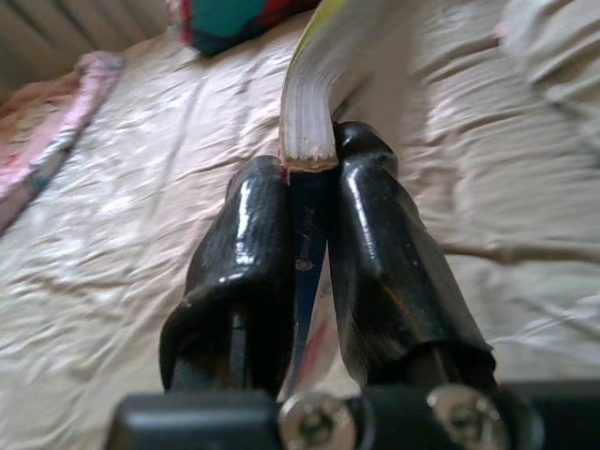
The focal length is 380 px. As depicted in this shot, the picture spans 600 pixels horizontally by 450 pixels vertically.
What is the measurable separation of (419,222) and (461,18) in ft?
2.288

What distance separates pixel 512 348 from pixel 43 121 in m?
1.229

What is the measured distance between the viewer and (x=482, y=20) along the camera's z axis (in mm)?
594

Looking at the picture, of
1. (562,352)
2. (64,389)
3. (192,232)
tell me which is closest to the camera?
(562,352)

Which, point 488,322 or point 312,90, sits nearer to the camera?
point 312,90

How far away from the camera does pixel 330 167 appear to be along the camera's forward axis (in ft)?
0.235

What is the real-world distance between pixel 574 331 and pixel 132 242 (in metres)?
0.535

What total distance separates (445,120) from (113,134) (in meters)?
0.739

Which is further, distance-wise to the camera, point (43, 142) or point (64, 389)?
point (43, 142)

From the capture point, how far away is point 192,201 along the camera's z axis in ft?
1.887

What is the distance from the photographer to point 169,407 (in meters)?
0.052

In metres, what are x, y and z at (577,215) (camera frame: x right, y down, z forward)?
(0.249, -0.007, 0.327)

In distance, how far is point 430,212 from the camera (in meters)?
0.390

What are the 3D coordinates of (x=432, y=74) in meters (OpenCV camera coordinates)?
(0.203, -0.221, 0.553)

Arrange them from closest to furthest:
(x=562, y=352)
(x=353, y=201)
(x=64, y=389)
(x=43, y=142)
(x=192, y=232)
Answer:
(x=353, y=201) < (x=562, y=352) < (x=64, y=389) < (x=192, y=232) < (x=43, y=142)

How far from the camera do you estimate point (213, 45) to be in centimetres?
95.5

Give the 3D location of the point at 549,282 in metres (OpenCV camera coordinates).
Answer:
(0.201, 0.048, 0.293)

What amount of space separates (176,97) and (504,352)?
84.9 cm

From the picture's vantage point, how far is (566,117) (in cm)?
39.9

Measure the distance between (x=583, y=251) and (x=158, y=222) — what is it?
51.8cm

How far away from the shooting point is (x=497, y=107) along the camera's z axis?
1.510ft

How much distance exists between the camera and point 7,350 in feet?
1.613

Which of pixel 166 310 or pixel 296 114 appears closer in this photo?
pixel 296 114
